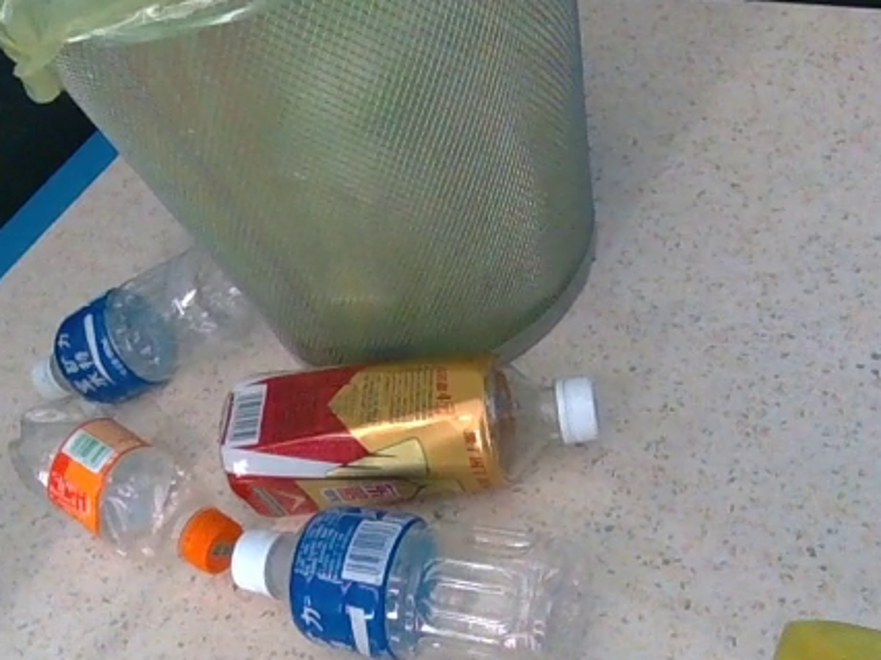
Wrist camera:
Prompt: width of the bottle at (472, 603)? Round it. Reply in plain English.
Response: The bottle at (472, 603): about 6 centimetres.

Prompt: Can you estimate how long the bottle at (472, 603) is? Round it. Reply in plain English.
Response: Roughly 16 centimetres at its longest.

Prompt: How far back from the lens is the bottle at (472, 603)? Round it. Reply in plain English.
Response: The camera is 36 centimetres from the bottle at (472, 603).

